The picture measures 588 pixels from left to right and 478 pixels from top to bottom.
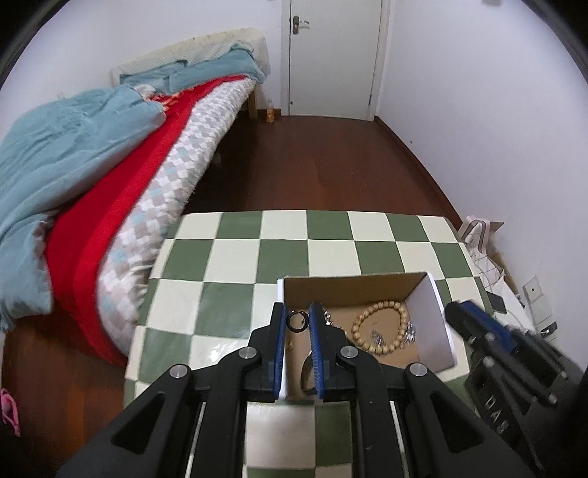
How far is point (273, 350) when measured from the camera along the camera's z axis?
0.077 m

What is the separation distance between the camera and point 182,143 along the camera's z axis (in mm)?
550

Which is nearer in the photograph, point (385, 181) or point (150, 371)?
point (150, 371)

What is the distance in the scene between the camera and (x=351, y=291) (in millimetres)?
253

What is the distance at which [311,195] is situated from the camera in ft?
3.658

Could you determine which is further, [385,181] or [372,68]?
[372,68]

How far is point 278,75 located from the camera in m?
1.569

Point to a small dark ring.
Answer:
(296,321)

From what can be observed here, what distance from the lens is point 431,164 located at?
3.842 feet

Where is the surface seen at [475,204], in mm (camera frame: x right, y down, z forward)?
(876, -217, 829)

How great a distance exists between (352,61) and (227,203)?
172.1 centimetres

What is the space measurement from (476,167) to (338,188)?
2.484ft

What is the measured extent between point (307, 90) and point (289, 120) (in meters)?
0.351

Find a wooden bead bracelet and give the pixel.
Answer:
(380, 325)

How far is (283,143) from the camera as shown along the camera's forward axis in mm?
1492

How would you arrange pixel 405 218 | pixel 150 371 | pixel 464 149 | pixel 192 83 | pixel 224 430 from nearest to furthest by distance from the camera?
pixel 224 430 → pixel 150 371 → pixel 405 218 → pixel 464 149 → pixel 192 83

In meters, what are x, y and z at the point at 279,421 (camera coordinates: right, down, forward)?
(-0.018, 0.186, 0.193)

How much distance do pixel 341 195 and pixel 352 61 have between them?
1.455 metres

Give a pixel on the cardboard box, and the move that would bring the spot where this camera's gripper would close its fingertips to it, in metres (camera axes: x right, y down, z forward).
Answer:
(434, 324), offset (0.158, 0.050, 0.082)

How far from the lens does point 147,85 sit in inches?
43.85
